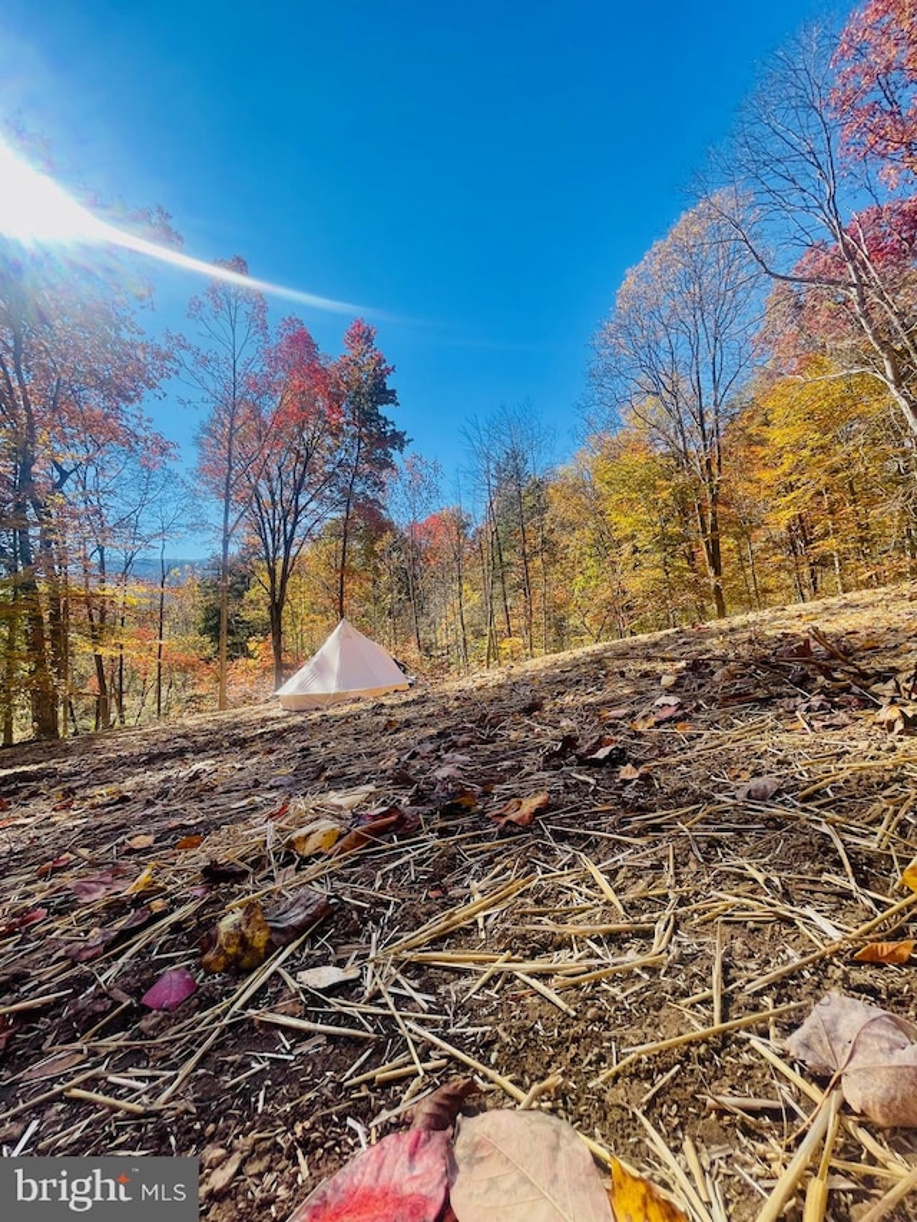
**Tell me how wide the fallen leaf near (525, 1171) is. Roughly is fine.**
Approximately 8 centimetres.

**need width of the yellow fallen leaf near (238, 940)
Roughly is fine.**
Approximately 7 centimetres.

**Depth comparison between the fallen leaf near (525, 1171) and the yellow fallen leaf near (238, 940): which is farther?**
The yellow fallen leaf.

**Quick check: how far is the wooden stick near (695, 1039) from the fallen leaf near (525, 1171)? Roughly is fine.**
Approximately 13 centimetres.

